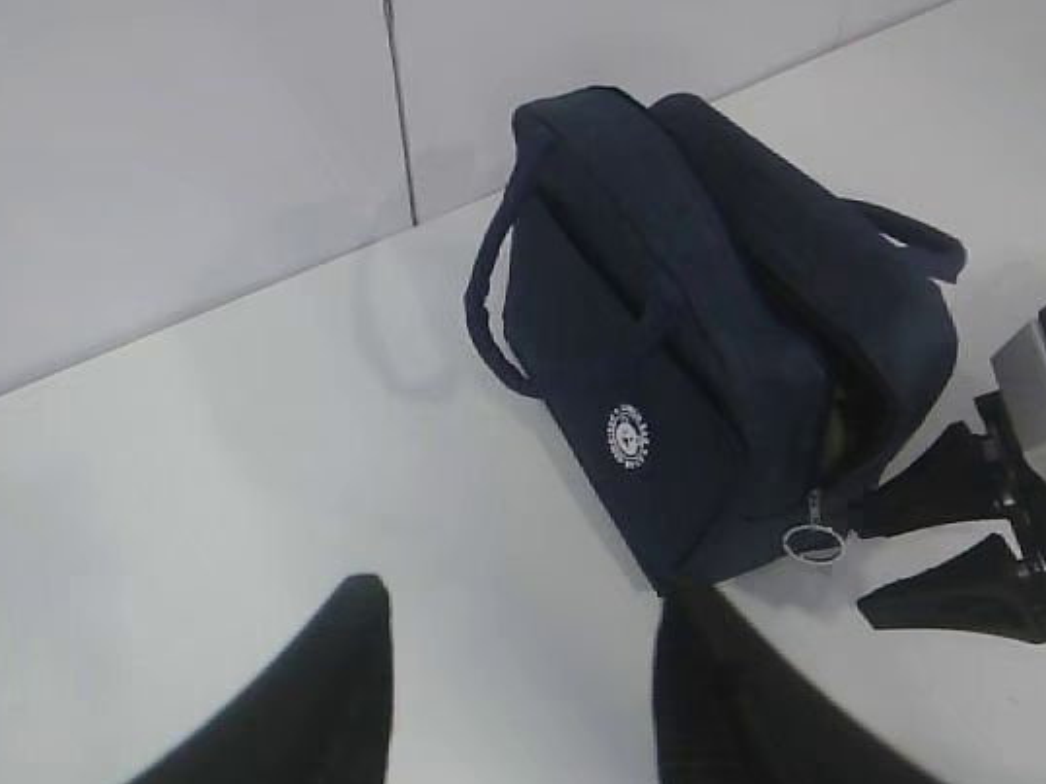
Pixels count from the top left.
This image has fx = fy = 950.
Determine whether the bag at [732, 347] is narrower than 100 mm.
[a] No
[b] Yes
[a] No
Could you estimate how far the bag at [732, 347] is from the camera?
[a] 217 mm
[b] 391 mm
[b] 391 mm
